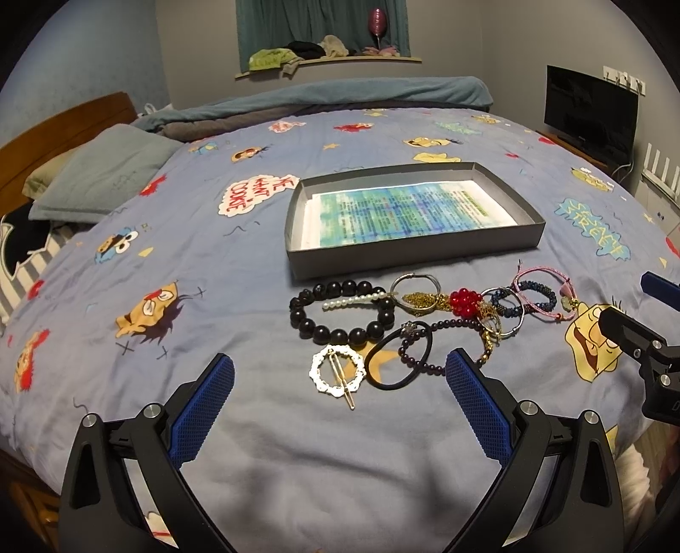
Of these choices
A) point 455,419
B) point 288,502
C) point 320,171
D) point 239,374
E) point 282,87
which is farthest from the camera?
point 282,87

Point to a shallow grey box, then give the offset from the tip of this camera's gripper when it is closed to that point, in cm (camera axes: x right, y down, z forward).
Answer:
[293, 221], offset (-5.5, -10.7, 18.0)

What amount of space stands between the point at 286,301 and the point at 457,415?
182mm

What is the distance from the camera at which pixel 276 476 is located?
0.451 feet

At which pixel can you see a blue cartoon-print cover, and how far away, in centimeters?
(128, 255), 34.8 centimeters

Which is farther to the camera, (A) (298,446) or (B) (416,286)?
(B) (416,286)

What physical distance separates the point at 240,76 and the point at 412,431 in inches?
98.83

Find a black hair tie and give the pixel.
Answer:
[385, 383]

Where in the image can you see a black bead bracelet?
(340, 336)

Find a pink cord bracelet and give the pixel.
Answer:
(548, 314)

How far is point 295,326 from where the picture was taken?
0.733ft

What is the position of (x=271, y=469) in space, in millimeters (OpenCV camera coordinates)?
(-46, 129, 141)

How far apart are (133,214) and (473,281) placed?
2.192 feet

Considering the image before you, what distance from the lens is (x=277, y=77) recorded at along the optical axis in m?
1.684

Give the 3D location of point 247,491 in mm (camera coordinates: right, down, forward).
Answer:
(-63, 145, 128)

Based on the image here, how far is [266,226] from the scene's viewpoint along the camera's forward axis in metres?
0.352

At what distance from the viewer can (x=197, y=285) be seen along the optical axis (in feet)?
0.928

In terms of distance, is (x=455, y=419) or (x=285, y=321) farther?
(x=285, y=321)

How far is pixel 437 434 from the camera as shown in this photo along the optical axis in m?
0.147

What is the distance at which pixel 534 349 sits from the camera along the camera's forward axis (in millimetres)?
168

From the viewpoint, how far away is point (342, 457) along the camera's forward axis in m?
0.145

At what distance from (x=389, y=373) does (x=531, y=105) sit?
85.02 inches

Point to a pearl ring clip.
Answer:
[317, 374]
